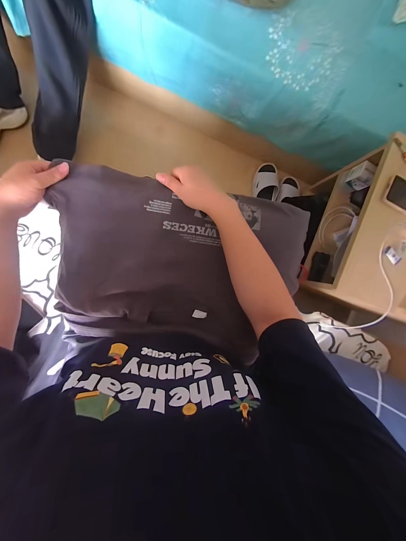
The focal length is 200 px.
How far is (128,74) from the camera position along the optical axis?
2.262 ft

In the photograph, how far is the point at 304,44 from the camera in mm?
552

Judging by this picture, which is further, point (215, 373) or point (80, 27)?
point (80, 27)

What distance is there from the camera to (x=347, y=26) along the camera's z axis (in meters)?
0.555

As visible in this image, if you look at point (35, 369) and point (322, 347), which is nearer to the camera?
point (35, 369)

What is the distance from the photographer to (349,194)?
0.701m

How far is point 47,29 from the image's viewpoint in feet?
1.680

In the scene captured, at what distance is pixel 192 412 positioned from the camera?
224 mm

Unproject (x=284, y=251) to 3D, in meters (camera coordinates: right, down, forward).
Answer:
(0.159, -0.037, 0.385)

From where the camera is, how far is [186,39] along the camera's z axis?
0.561m

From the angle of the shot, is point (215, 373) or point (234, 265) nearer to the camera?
point (215, 373)

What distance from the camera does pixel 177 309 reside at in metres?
0.395

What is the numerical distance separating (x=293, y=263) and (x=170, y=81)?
2.536 feet

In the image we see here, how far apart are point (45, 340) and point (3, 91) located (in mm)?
904

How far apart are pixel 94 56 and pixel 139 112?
0.186 m

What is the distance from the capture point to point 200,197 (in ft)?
1.100

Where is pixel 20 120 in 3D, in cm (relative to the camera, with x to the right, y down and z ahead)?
(-73.8, -60.4, 79.2)

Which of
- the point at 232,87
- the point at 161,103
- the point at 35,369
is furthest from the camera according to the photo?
the point at 161,103

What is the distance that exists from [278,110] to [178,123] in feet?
1.244

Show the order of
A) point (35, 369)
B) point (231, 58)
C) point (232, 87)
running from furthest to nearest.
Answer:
point (232, 87)
point (231, 58)
point (35, 369)

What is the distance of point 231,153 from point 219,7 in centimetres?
39.5

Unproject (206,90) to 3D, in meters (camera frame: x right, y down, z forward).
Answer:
(0.014, -0.625, 0.681)

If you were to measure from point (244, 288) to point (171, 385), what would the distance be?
0.187 metres
